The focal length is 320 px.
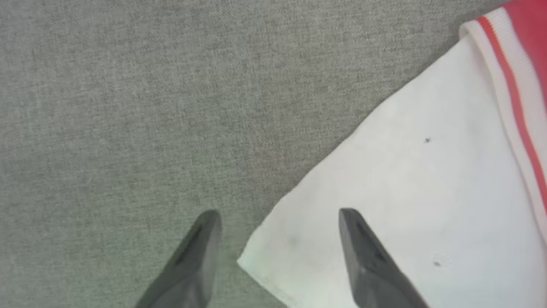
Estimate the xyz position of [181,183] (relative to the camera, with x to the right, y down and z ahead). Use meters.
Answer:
(-0.037, 0.012, 0.130)

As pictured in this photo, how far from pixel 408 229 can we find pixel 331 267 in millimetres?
35

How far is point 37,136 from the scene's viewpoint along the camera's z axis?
132 millimetres

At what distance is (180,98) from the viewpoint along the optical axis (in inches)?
5.05

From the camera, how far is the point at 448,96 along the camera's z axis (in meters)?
0.12

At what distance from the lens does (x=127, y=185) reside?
0.428ft

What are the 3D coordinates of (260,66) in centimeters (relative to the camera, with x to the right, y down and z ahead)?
(-0.5, -3.5, 12.6)

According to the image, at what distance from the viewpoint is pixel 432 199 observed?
0.12 metres

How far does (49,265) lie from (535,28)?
220mm

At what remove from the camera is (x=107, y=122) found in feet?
0.43

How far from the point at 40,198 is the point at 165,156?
5.7cm

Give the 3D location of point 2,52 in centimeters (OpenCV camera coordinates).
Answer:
(-11.3, -4.3, 13.3)

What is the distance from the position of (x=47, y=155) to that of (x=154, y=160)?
4.6cm

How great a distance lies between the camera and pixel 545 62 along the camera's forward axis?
11.6 centimetres

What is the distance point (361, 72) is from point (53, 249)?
0.15 meters

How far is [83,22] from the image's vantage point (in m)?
0.13

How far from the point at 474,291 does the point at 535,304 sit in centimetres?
2.7

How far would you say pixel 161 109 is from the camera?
0.13 meters
